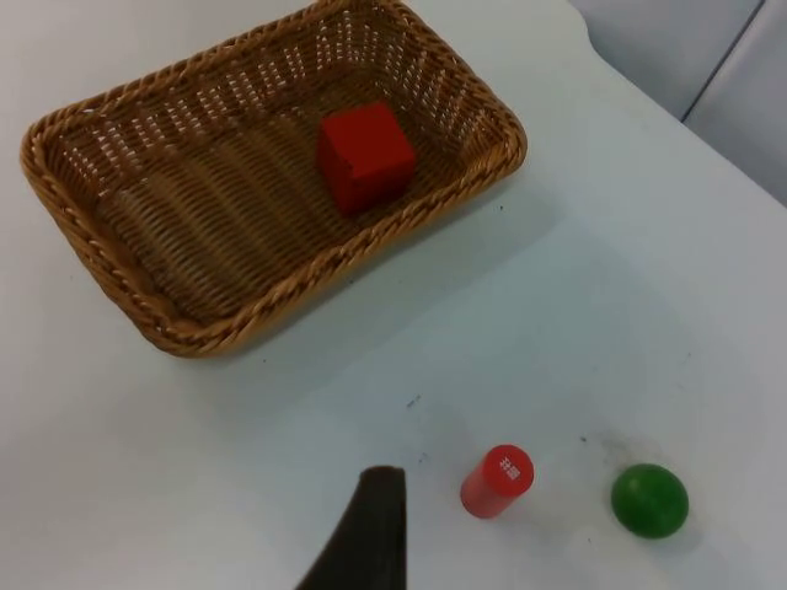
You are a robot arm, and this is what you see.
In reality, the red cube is 6.2 centimeters wide.
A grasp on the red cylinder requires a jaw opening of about 2.5 centimeters.
